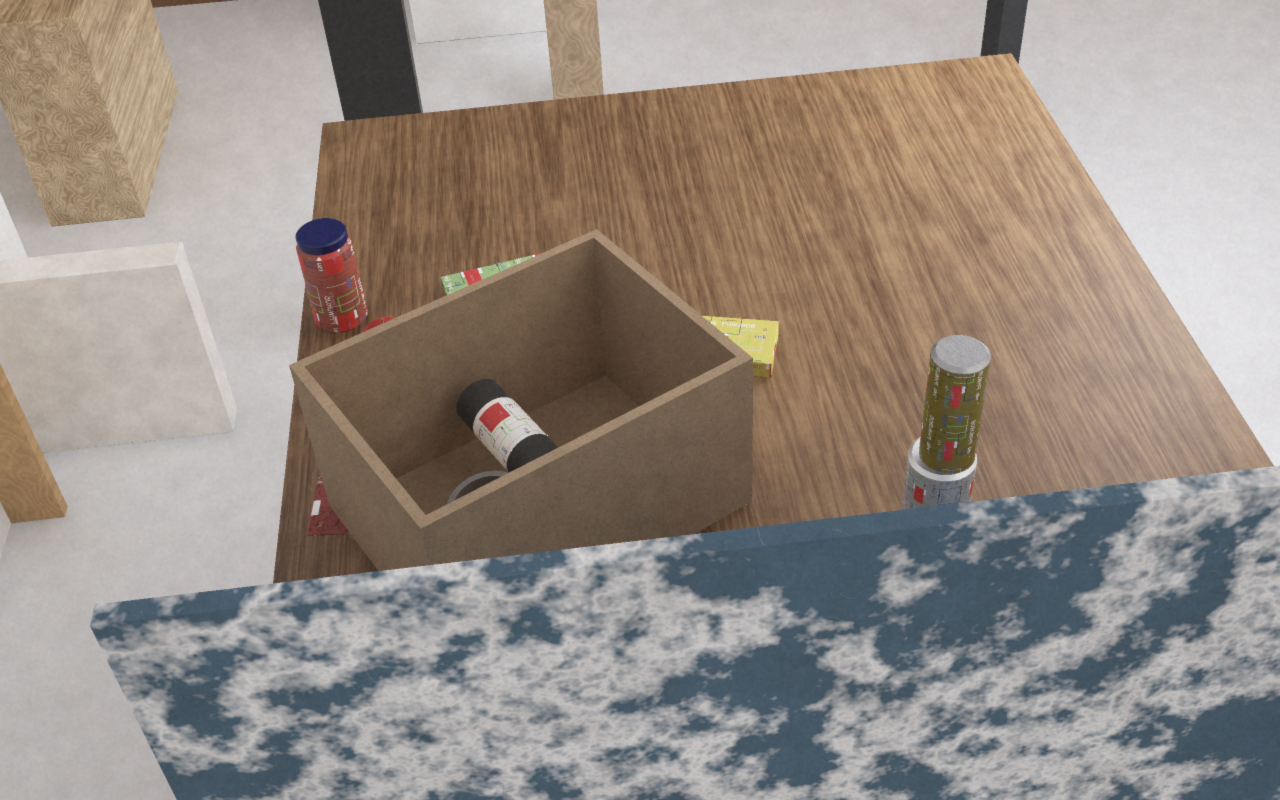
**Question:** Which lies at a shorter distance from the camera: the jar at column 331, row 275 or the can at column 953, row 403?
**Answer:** the can

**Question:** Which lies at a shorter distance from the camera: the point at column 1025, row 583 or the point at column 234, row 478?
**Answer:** the point at column 1025, row 583

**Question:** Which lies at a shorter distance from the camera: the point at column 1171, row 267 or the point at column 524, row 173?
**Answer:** the point at column 524, row 173

